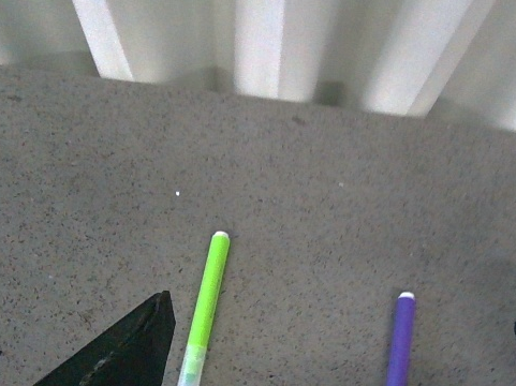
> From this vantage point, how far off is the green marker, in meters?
0.33
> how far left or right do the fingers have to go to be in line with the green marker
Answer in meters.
0.09 left
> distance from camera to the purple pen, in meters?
0.34
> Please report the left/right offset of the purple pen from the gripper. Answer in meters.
0.07 right
